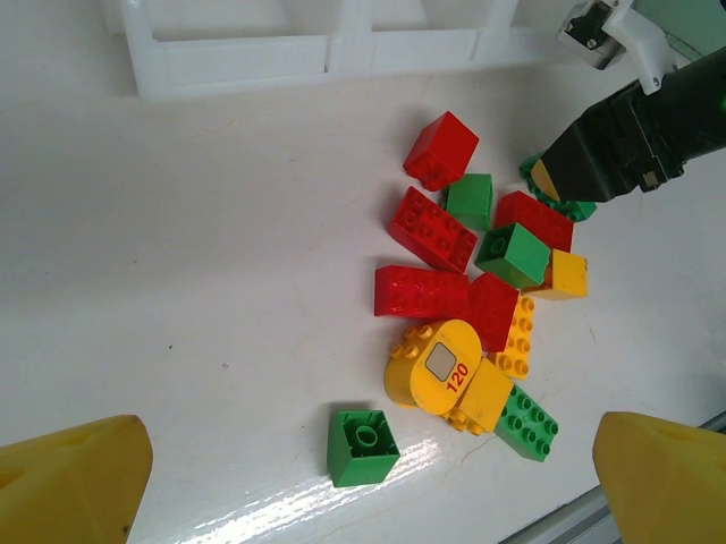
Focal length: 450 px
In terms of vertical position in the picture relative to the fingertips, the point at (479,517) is further down.
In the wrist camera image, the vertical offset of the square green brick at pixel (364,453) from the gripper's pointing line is 5.1 inches down.
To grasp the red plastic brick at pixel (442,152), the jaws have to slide right.
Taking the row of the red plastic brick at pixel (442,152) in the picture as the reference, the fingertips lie below it.
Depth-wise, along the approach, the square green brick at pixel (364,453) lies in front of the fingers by 4.4 inches.
